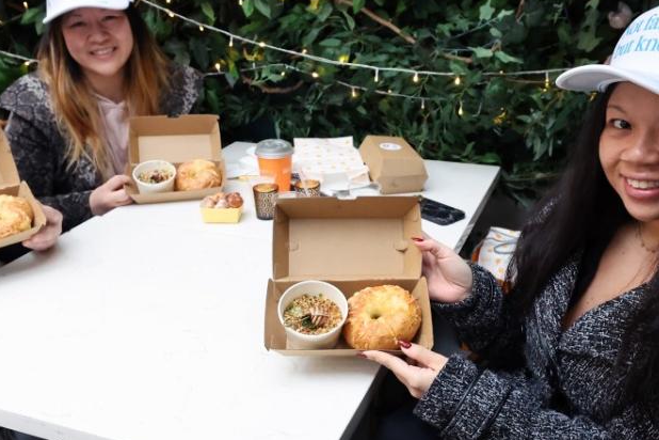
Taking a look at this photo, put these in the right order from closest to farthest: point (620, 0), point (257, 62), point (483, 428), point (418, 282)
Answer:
point (483, 428), point (418, 282), point (620, 0), point (257, 62)

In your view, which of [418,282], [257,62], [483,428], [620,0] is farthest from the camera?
[257,62]

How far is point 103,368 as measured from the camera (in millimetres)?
1189

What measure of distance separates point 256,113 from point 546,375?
1718 millimetres

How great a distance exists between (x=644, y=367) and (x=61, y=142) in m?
1.87

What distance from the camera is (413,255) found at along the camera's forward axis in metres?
1.39

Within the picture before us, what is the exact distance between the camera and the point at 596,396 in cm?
118

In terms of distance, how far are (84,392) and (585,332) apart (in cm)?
90

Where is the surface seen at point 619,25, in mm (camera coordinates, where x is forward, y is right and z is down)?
(2077, 877, -593)

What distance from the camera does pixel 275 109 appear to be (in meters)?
2.65

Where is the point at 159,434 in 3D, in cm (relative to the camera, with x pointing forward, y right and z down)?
(103, -28, 35)

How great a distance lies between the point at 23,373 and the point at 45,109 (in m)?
1.23

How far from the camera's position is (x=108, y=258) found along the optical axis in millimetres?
1608

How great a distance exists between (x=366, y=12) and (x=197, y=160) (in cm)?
86

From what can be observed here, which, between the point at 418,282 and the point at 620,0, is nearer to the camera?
the point at 418,282

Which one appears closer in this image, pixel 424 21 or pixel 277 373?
pixel 277 373

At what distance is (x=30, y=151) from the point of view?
213 cm

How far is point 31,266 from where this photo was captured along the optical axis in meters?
1.57

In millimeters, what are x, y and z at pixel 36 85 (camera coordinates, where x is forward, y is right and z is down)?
(2158, -1014, -464)

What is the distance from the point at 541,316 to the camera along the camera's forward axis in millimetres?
1345

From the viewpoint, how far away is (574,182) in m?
1.37

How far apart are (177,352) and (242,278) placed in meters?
0.32

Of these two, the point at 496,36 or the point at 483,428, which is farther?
the point at 496,36
